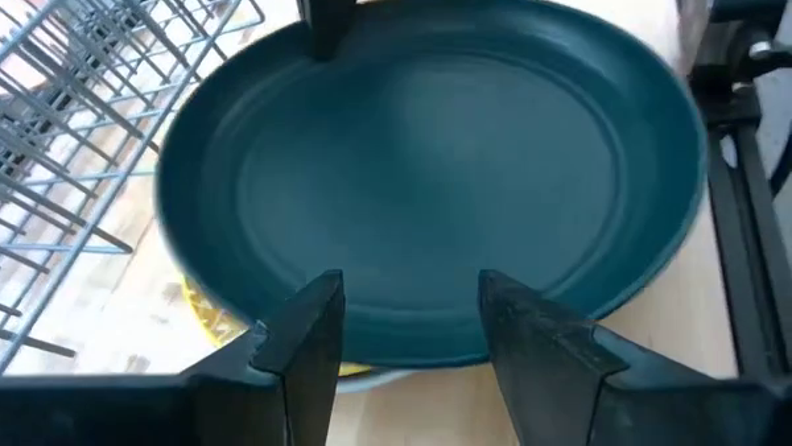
For a grab at the centre of this view, which way would the grab be too far relative to the yellow patterned plate at (215,326), left or right?
right
Starting at the middle of the photo, does the path to the yellow patterned plate at (215,326) head away from or towards the left border?
towards
